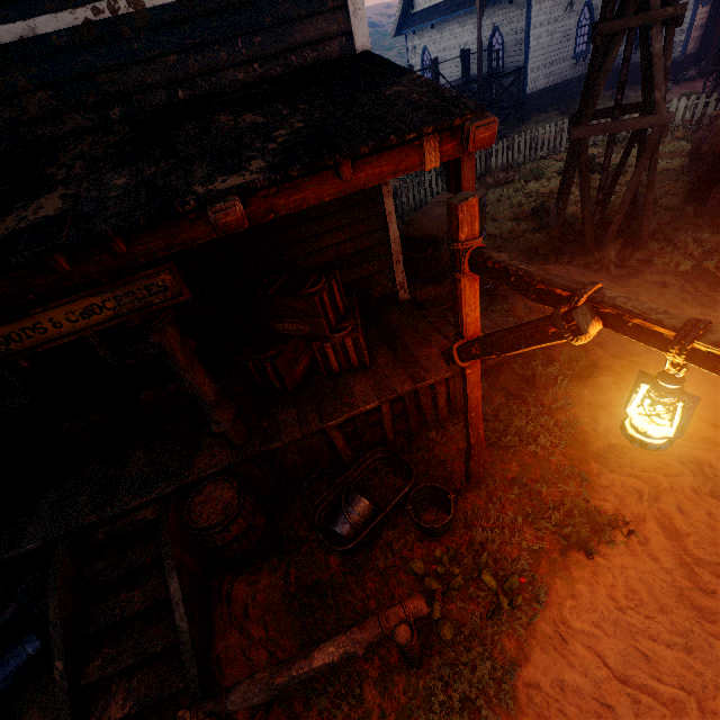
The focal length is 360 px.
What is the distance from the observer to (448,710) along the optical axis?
2.97m

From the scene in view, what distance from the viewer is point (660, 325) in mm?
1564

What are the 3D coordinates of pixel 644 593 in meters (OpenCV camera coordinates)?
(2.60, 2.14, 3.30)

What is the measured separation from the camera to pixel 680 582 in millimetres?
3289

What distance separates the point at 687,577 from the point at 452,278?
140 inches

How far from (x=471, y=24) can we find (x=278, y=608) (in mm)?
27014

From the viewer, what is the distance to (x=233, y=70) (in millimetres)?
3789

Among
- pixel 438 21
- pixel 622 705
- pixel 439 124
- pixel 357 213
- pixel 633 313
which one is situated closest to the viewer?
pixel 633 313

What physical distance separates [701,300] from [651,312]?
245 inches

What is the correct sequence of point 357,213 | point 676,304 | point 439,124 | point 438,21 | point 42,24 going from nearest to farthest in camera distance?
point 439,124 < point 42,24 < point 357,213 < point 676,304 < point 438,21

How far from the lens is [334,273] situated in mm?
4617

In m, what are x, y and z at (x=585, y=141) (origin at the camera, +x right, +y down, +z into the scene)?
(4.12, -4.00, 6.58)

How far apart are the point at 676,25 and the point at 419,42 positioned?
2355 centimetres

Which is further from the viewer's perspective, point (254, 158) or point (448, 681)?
point (448, 681)

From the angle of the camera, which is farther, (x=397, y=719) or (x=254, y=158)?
(x=397, y=719)

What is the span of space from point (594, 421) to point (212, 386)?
4741mm

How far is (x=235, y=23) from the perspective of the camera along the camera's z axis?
3.59 m

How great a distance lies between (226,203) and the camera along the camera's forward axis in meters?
2.36

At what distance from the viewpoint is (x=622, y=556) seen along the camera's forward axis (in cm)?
353

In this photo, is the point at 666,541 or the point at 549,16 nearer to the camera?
the point at 666,541

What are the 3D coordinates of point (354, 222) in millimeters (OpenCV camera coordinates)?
(-72, -1950, 5094)

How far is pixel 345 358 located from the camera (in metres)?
4.84

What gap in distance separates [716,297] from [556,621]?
5.98 m
